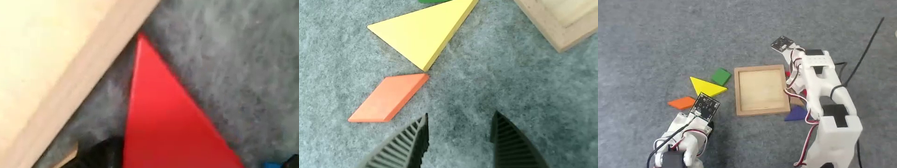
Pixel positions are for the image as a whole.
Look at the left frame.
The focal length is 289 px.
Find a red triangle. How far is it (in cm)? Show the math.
Location: (174, 130)
Edges: (124, 141), (238, 156)
Size in the image = sqrt((238 - 124)^2 + (156 - 141)^2) = 115 px
True size: about 4.5 cm
Depth = focal length * true size / size in the image = 289 * 4.5 / 115 = 11.3 cm
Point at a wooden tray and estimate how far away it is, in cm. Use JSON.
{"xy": [91, 70], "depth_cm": 9.4}
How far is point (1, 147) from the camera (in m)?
0.112
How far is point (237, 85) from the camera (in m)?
0.107
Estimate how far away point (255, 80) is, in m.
0.106
